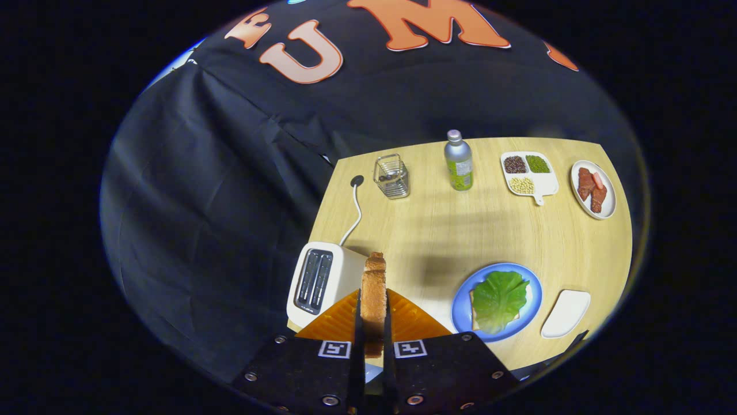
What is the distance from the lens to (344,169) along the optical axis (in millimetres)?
775

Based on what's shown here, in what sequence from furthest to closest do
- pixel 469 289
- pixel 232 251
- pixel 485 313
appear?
pixel 232 251, pixel 469 289, pixel 485 313

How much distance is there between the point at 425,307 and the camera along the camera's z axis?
1.226ft

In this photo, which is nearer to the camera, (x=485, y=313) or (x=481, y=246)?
(x=485, y=313)

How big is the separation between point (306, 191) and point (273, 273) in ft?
1.77

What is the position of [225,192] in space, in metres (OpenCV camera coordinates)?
(-0.637, -0.110, 0.626)

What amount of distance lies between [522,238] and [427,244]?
242 millimetres

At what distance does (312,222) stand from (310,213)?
0.07m

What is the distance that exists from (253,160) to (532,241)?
1.13 metres

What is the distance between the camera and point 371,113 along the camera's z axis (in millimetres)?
641

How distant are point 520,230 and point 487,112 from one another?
429mm

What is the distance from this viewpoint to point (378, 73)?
0.42 metres

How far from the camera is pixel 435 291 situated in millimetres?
382

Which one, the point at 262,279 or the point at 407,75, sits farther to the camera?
the point at 262,279

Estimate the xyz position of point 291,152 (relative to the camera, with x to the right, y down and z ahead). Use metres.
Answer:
(-0.434, -0.375, 0.870)

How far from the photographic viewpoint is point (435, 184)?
526 millimetres

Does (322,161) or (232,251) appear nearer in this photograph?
(232,251)

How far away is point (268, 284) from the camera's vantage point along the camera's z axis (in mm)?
722

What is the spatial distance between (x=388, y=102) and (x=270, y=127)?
58.7 cm

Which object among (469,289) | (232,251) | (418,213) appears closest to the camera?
(469,289)

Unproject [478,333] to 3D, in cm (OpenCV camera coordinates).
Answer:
(21.6, 28.1, 27.1)

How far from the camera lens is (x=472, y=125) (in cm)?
52.8

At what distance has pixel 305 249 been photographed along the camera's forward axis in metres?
0.40
